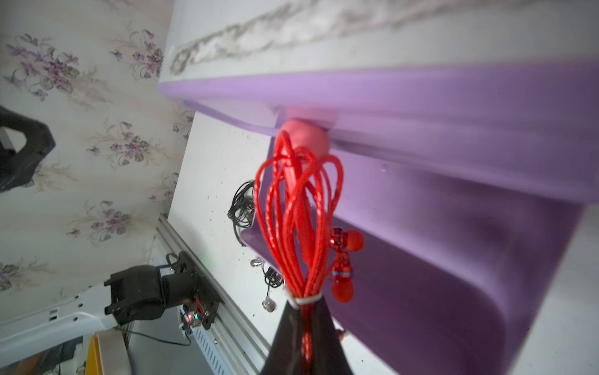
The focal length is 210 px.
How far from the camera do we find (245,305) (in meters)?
0.38

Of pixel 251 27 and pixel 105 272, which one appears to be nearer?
pixel 251 27

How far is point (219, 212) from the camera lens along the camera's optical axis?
0.47 metres

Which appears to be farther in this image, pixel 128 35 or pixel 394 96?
pixel 128 35

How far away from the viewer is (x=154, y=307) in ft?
1.27

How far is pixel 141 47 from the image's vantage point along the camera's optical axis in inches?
21.70

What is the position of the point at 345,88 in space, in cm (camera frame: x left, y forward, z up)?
(-0.9, 4.3, 1.9)

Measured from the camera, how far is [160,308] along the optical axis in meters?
0.40

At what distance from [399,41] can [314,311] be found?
79mm

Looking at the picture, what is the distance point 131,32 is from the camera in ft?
1.74

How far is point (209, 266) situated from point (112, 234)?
0.37 m

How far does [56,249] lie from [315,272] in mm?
784

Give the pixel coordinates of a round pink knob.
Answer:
(306,138)

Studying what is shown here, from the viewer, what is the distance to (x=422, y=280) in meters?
0.15

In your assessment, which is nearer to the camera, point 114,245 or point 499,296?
point 499,296

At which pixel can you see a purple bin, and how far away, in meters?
[454,275], 0.143 meters

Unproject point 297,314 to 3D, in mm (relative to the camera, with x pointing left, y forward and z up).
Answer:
(2, 79, -45)

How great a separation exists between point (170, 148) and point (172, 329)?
471mm

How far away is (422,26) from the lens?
3.4cm
